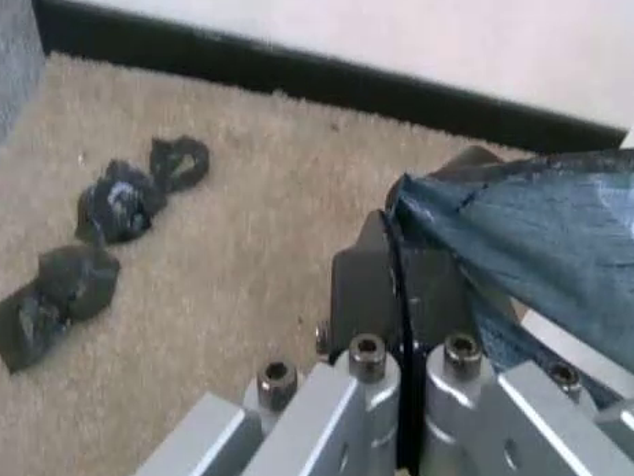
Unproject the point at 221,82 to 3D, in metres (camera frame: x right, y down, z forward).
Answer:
(-0.115, -0.141, 0.550)

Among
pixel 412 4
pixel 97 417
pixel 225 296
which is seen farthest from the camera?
pixel 412 4

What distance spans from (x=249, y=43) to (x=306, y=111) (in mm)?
89

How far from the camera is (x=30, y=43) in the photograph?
0.548 metres

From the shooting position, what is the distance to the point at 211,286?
1.354 feet

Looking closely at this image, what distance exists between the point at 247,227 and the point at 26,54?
31.9 cm

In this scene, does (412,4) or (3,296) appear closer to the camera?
(3,296)

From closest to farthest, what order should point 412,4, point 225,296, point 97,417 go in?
point 97,417, point 225,296, point 412,4

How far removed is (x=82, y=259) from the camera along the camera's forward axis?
401mm

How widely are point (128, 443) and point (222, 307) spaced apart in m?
0.110

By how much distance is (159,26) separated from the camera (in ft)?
1.698

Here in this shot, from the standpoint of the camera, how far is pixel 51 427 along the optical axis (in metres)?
0.333

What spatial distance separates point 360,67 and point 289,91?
0.090 metres

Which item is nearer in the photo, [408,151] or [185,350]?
[185,350]

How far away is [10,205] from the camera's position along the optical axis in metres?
0.425

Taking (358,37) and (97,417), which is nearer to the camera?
(97,417)

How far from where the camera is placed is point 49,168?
0.453 metres

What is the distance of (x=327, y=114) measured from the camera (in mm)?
558

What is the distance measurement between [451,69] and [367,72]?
10.3 centimetres

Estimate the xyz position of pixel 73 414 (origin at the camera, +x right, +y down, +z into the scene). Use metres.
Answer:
(-0.179, 0.098, 0.339)

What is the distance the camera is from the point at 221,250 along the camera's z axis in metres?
0.434

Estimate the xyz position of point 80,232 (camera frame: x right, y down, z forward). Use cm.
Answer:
(-21.4, -0.4, 41.7)

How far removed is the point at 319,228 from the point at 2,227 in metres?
0.288
